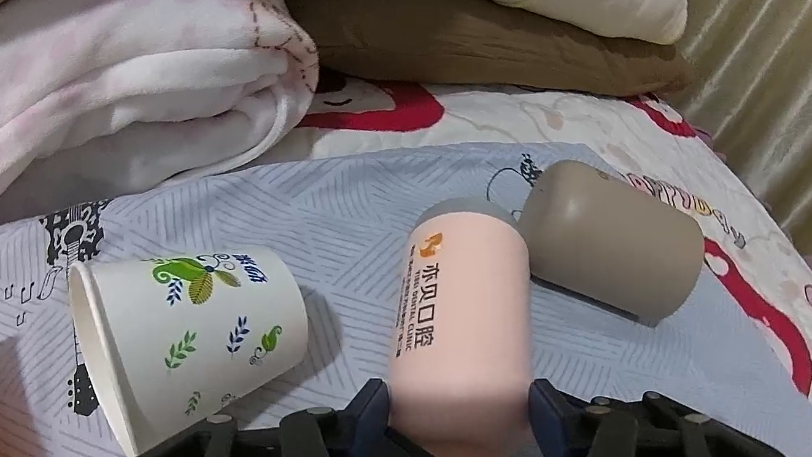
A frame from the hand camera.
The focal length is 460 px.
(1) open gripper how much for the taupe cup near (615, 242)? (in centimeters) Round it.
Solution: About 8 cm, judging by the image.
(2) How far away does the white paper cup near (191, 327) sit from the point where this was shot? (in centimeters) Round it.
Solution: The camera is 13 cm from the white paper cup near (191, 327).
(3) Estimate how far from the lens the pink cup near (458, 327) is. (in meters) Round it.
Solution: The depth is 0.16 m.
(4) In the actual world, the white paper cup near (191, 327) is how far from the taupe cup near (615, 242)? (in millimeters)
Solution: My estimate is 217 mm.
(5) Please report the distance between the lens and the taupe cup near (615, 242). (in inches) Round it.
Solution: That's 10 in.
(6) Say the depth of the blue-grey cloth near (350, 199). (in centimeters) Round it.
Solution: I'd estimate 27 cm.
